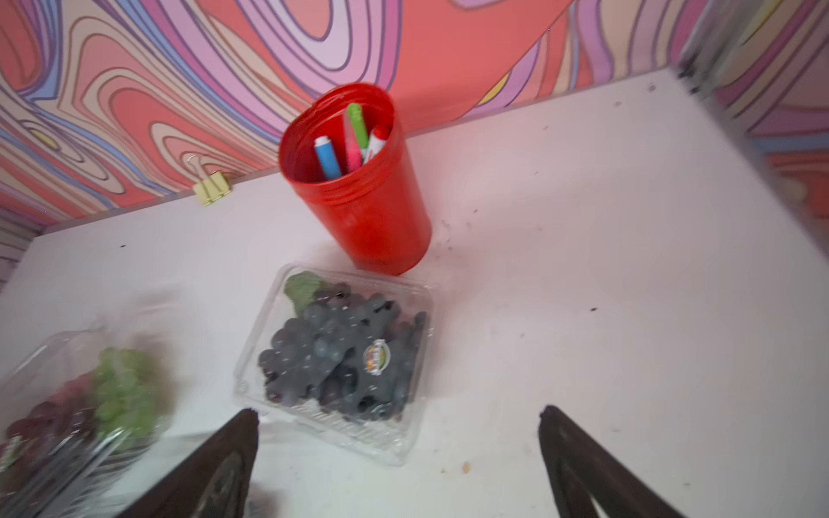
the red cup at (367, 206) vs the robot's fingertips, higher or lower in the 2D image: Higher.
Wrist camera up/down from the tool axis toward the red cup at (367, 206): Up.
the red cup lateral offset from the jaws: Left: 0.030 m.
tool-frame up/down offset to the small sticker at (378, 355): Down: 0.082 m.
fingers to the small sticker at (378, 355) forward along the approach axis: 0.115 m.
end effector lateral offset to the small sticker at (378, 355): Left: 0.020 m.
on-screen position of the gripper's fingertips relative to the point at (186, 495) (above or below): Above.
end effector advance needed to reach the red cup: 0.174 m.
